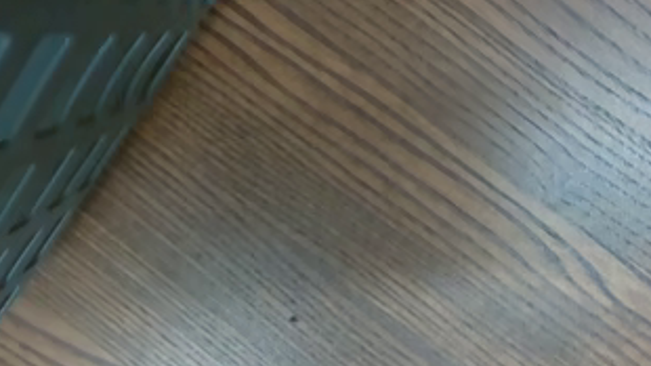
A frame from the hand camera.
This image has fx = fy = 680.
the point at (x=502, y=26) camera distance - 25.3 centimetres
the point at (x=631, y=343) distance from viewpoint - 26.2 centimetres
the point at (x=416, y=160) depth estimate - 26.4 centimetres
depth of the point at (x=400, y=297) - 27.3 centimetres
